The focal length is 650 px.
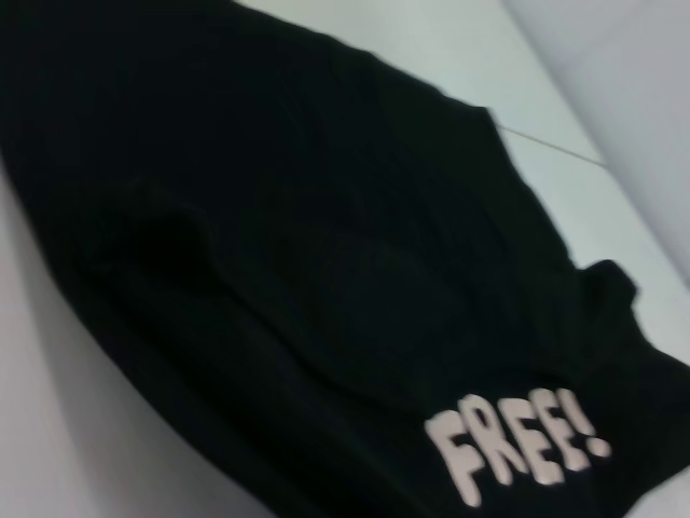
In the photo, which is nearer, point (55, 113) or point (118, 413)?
point (118, 413)

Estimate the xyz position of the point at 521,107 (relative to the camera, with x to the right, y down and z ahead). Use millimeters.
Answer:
(223, -188, 802)

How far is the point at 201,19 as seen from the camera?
1.320 ft

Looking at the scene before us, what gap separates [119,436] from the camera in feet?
0.742

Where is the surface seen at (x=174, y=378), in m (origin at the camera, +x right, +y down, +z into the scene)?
(-0.060, 0.043, 0.242)

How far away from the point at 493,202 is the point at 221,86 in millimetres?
246

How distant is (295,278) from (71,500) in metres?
0.148

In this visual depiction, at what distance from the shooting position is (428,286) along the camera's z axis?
1.279 feet

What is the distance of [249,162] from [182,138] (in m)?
0.040

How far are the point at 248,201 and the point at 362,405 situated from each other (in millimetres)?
118

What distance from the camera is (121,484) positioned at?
21.8 cm

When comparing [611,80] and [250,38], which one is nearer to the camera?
[250,38]

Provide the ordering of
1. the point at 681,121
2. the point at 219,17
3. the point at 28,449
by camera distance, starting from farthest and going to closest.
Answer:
the point at 681,121 → the point at 219,17 → the point at 28,449

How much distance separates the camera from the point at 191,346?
243mm

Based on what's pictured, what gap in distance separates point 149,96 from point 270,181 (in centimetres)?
7.4

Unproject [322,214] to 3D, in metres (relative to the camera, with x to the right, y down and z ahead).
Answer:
(-0.008, -0.027, 0.370)

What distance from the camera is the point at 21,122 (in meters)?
0.270

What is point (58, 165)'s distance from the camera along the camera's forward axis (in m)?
0.269

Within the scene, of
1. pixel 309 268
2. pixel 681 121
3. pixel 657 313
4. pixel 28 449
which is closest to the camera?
pixel 28 449

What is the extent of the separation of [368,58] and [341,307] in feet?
0.911

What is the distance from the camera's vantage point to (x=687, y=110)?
0.878 m

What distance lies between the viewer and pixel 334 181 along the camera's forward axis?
397mm

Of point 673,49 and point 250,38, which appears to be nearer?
point 250,38
